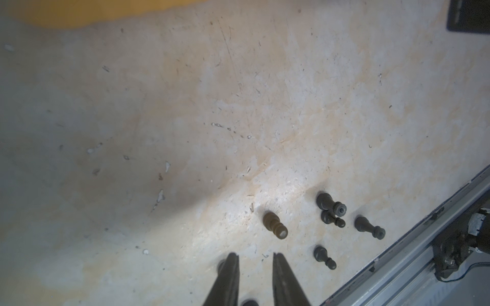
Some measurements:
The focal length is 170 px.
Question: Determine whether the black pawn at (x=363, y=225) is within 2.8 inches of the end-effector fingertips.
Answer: No

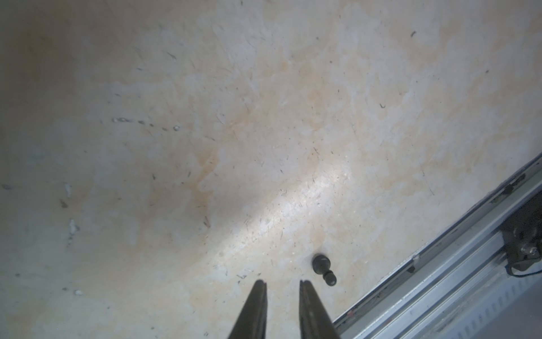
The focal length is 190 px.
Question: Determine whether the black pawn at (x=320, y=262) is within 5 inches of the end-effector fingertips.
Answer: Yes

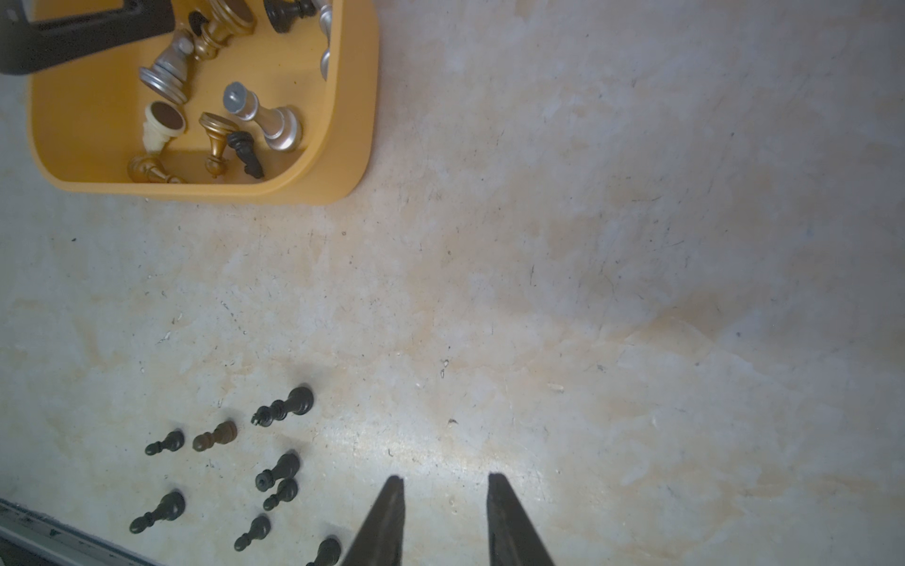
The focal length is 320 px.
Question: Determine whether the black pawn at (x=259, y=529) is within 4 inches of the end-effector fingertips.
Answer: No

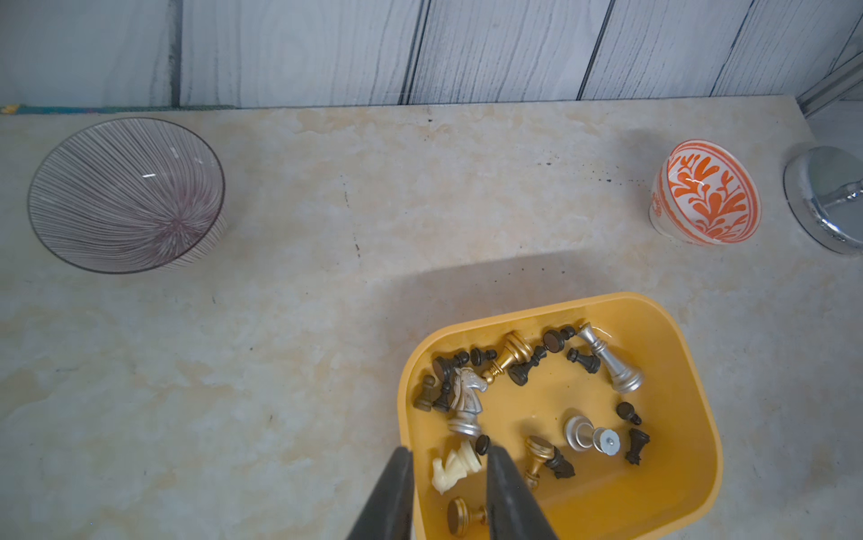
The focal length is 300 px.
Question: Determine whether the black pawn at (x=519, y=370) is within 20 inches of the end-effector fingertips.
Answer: Yes

